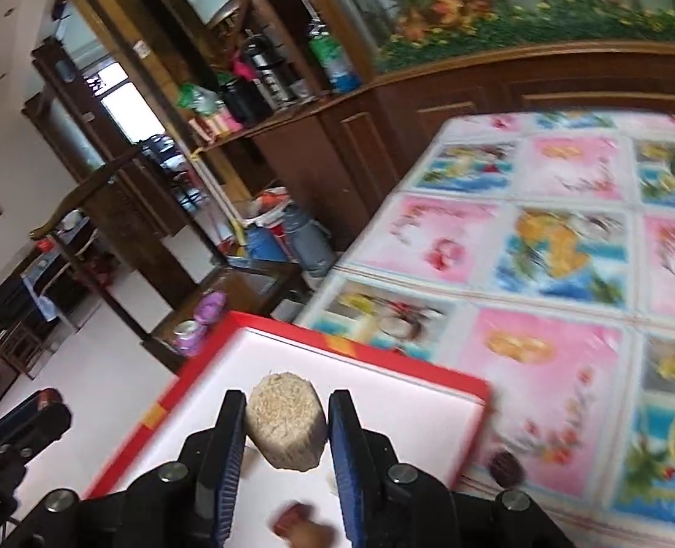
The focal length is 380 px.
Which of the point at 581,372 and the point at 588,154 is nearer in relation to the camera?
the point at 581,372

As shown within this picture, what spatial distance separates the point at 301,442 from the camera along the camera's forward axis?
9.2cm

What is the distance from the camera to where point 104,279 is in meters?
3.379

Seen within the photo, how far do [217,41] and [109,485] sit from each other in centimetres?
222.9

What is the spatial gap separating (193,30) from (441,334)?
7.182ft

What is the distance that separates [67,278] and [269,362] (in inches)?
149.71

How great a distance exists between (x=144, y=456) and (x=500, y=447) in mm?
306

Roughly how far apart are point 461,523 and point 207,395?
12.38 inches

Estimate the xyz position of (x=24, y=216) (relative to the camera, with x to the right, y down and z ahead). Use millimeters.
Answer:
(-3723, -806, 3389)

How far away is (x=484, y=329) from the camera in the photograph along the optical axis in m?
0.280

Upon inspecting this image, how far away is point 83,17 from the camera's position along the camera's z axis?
1519mm

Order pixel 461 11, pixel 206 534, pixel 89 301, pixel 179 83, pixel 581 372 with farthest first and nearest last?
pixel 89 301, pixel 179 83, pixel 461 11, pixel 581 372, pixel 206 534

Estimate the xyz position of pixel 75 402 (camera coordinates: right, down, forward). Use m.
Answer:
(-1.756, 0.854, 1.994)

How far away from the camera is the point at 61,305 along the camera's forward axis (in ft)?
9.695

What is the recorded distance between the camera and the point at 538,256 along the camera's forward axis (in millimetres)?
310

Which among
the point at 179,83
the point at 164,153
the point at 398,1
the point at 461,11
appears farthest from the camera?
the point at 164,153

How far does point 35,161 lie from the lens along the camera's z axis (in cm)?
342.4

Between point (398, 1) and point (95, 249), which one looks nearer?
point (398, 1)

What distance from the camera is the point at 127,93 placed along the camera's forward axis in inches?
157.71

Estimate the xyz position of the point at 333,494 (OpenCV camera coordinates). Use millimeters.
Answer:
(1, 143, 216)

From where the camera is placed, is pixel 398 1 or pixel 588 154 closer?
pixel 588 154

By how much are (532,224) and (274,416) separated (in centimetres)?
34.0

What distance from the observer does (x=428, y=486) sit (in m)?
0.068
